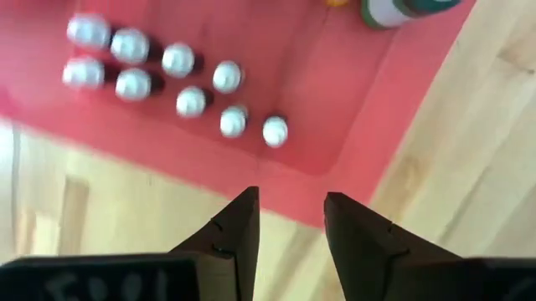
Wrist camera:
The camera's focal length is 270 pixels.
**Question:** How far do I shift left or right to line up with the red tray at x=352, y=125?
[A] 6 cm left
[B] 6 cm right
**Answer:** [B] 6 cm right

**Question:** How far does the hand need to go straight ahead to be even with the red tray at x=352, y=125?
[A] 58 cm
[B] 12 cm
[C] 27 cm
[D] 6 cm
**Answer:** [B] 12 cm

